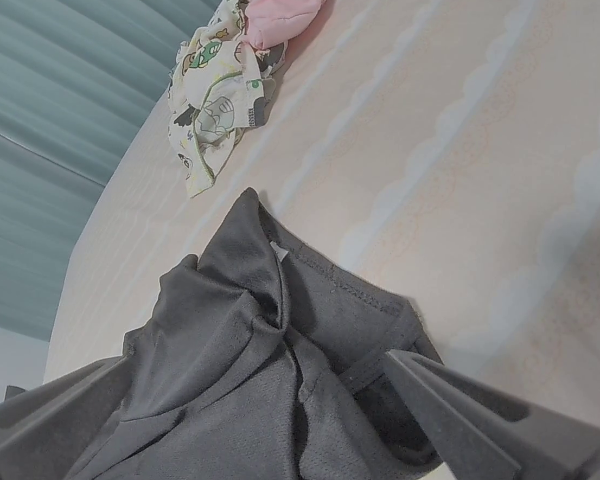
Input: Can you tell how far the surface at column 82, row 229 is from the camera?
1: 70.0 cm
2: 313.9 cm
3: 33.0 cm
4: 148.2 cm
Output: 4
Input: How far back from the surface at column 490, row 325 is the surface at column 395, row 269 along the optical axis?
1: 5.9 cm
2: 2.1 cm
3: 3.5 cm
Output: 3
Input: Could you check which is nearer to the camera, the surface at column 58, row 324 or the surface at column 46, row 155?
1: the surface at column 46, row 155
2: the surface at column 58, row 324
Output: 2
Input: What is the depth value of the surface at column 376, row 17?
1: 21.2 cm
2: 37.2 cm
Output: 1
